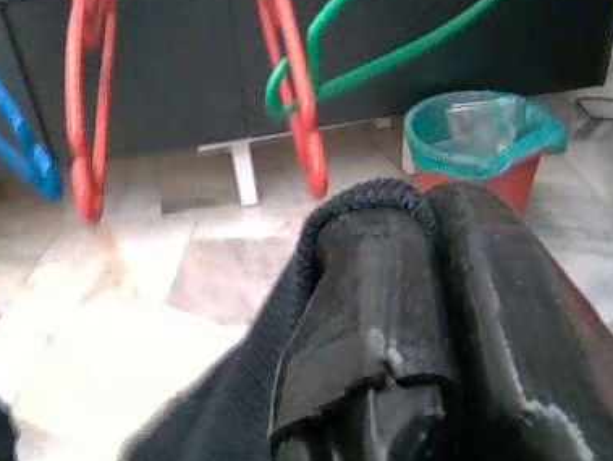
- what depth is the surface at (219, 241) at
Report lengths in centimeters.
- 137.6 cm, roughly.
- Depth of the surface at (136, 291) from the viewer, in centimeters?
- 127.4 cm from the camera.
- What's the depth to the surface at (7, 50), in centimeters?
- I'd say 110.4 cm.
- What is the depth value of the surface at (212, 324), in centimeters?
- Depth: 118.7 cm.
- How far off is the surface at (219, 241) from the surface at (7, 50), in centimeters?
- That's roughly 53.0 cm.
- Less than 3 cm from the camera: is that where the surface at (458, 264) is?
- Nope.
